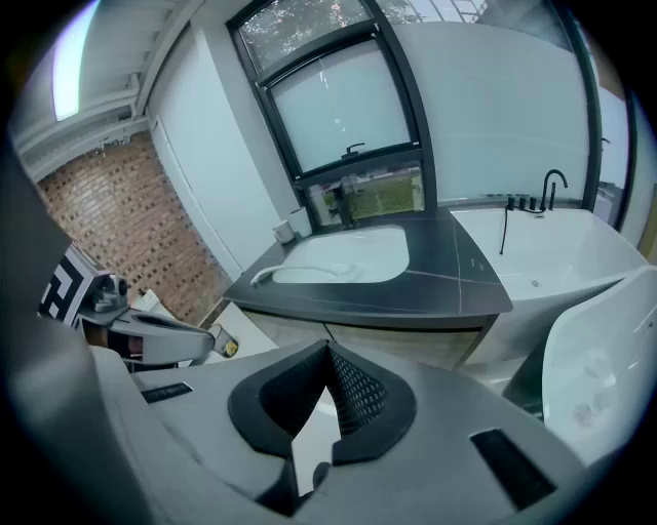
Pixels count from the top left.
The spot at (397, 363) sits 6.8 centimetres from the camera.
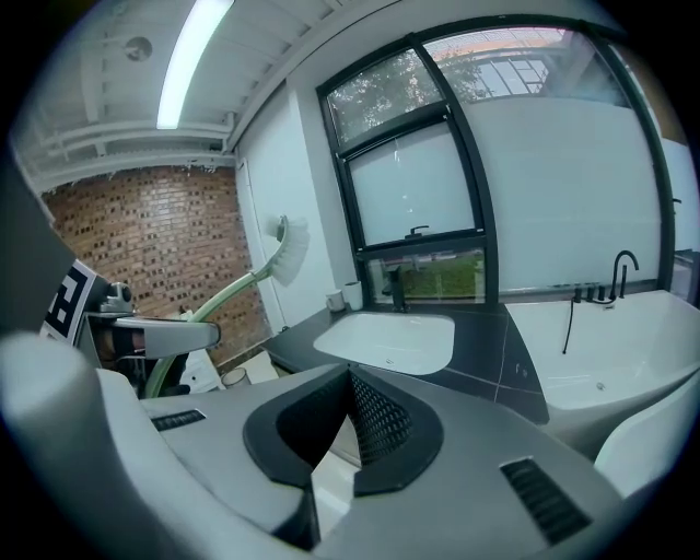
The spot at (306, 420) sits 6.3 centimetres from the camera.
